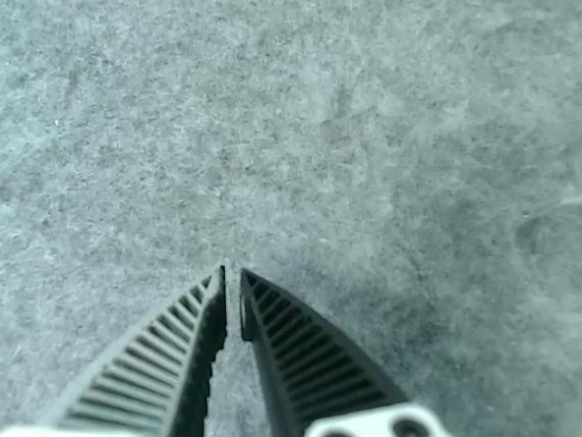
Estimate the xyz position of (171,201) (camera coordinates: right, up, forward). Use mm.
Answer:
(-40, 6, 154)

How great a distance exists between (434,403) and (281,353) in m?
0.065

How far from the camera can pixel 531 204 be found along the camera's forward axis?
154 mm

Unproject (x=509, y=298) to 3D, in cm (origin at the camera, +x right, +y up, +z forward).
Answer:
(6.8, -2.5, 14.6)

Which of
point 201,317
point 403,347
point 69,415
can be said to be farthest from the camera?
point 403,347

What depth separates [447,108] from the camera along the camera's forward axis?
163 mm

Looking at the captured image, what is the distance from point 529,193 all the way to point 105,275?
142 millimetres

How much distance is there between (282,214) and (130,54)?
82mm

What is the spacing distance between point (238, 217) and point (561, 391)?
0.369 feet

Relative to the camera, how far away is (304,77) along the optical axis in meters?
0.166

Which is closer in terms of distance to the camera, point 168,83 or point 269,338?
point 269,338

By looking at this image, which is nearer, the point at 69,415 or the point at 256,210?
the point at 69,415

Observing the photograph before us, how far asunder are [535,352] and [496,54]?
4.06 inches

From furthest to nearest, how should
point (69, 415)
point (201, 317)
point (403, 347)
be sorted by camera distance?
1. point (403, 347)
2. point (201, 317)
3. point (69, 415)

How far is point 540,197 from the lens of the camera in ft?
0.508

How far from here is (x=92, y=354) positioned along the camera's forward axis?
0.141m

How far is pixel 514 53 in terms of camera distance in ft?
0.555

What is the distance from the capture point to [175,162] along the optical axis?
0.158 metres

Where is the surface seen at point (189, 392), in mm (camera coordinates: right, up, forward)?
(-20, -34, 89)

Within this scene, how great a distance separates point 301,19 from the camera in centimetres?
17.2

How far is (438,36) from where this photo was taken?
0.561ft
